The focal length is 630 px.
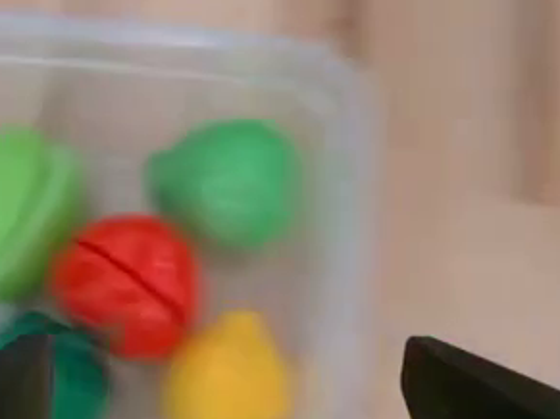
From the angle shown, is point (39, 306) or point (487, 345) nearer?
point (39, 306)

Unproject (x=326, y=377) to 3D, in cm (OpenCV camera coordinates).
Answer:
(1.8, 6.8, 25.5)

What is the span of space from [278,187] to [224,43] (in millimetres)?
52

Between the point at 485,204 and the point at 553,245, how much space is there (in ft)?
0.104

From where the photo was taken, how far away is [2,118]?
0.265 m

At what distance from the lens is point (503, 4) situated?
1.034 ft

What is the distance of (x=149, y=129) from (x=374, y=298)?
120mm

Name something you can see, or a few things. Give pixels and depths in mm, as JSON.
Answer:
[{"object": "tupperware", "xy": [135, 35], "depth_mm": 211}]

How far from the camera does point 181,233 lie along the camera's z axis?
223mm

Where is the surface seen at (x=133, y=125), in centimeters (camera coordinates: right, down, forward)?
(-6.4, -3.7, 27.2)

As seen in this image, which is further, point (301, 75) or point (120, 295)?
point (301, 75)

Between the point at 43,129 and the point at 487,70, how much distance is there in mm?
200

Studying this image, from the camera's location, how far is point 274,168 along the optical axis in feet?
0.729

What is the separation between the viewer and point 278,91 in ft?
0.751

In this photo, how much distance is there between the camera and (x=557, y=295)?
27.9 cm

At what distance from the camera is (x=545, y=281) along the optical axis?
0.919ft

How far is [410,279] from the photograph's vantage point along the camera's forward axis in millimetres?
272

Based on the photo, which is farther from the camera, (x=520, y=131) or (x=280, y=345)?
(x=520, y=131)
